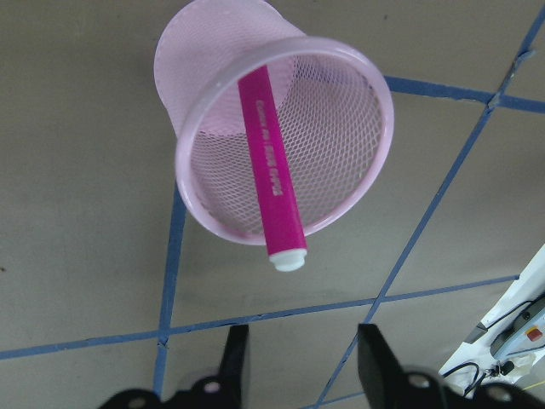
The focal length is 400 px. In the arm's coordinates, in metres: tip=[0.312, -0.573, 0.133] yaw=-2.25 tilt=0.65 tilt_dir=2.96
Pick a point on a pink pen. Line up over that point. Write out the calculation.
Pink pen: at (283, 227)
Where the gripper would land: (217, 168)
Offset right in the picture ≈ 0.001 m
Offset up in the picture ≈ 0.045 m (measured in the arm's xy plane; from this camera angle, the point appears below the landing spot)
Picture right, in the arm's axes = (cos(yaw), sin(yaw)) = (cos(-2.25), sin(-2.25)) = (-0.628, -0.778)
Picture up, in the arm's axes = (-sin(yaw), cos(yaw)) = (0.778, -0.628)
Move = offset right * picture right + offset up * picture up = 0.001 * (-0.628, -0.778) + 0.045 * (0.778, -0.628) = (0.034, -0.029) m
Target = tip + move = (0.312, -0.573) + (0.034, -0.029) = (0.346, -0.602) m
Distance to move = sqrt(0.034^2 + (-0.029)^2) = 0.045 m
Lined up already (within 0.02 m)? 0.045 >= 0.02, so no
